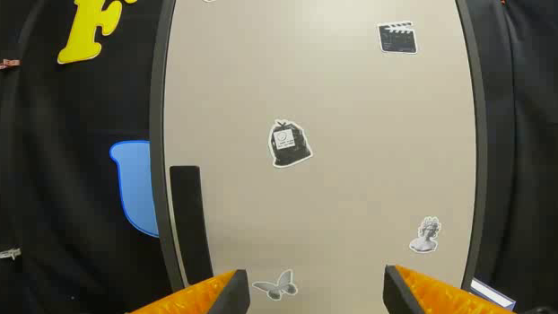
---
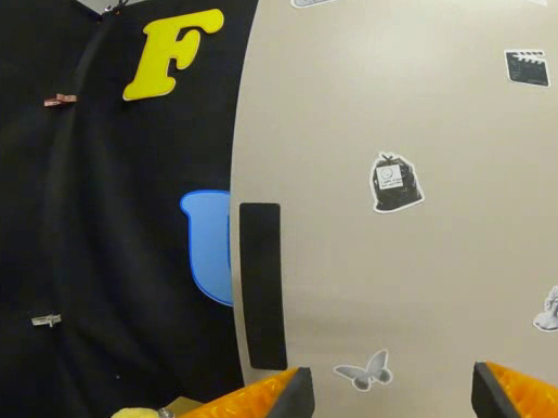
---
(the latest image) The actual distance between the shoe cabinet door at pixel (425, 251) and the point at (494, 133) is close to 11.7 cm.
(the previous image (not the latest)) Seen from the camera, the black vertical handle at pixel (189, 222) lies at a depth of 29.0 cm.
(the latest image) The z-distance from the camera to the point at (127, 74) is 92.5 cm.
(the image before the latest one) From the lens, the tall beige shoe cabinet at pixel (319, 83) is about 28.0 cm away.
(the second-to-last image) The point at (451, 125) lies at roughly 28.0 cm from the camera.
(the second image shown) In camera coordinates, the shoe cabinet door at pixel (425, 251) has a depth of 23.1 cm.
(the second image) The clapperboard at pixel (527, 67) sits 22.0 cm from the camera.
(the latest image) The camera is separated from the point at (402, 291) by 23.2 cm.
